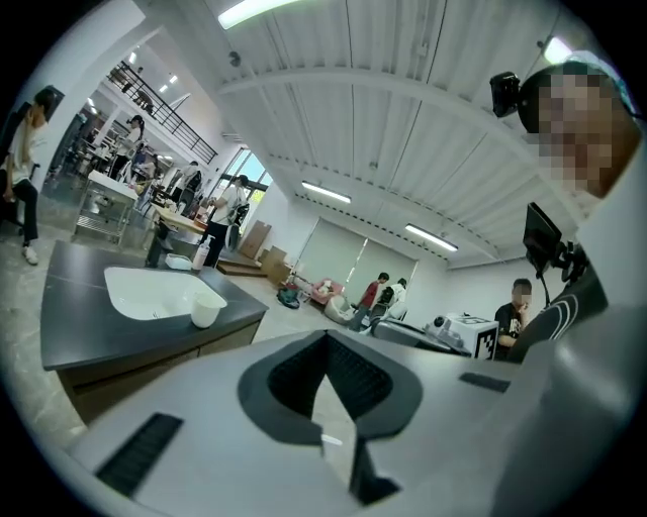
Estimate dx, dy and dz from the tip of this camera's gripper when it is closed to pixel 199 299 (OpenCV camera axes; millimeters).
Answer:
(-338, 60, 222)

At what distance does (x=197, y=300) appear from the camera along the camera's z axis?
32.4cm

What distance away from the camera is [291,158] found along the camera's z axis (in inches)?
102.18

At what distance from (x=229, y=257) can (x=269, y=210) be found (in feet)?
6.64

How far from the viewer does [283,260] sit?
12.935ft

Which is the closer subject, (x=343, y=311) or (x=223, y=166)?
(x=343, y=311)

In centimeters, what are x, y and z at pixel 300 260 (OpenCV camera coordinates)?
(-63.6, 8.8, 414.9)

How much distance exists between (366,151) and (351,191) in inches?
45.81

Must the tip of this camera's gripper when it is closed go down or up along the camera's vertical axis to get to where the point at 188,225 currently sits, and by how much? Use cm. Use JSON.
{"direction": "up", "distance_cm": 45.7}

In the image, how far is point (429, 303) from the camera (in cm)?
355.6

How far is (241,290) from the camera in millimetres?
718

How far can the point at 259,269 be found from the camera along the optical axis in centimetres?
385.5

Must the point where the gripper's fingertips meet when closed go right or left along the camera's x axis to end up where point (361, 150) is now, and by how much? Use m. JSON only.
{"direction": "right", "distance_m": 0.522}

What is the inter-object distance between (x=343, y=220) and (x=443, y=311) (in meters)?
3.71

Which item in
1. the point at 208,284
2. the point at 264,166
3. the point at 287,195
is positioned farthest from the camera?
the point at 287,195

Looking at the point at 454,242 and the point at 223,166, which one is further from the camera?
the point at 223,166

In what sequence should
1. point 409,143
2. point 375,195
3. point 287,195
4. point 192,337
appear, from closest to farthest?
point 192,337
point 409,143
point 375,195
point 287,195

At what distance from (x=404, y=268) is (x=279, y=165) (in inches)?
157.15

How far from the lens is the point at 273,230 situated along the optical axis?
4.27 meters

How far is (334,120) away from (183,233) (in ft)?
11.80

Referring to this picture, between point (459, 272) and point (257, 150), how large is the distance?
5621 millimetres

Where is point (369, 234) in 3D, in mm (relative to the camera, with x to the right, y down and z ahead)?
(1255, -609, 4082)

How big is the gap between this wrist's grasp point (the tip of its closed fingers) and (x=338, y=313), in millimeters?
3600

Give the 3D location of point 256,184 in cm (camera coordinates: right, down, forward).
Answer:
(-217.1, -233.8, 440.2)

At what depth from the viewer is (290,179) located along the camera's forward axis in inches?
142.34

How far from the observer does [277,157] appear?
285.6 centimetres

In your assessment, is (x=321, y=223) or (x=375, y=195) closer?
(x=375, y=195)
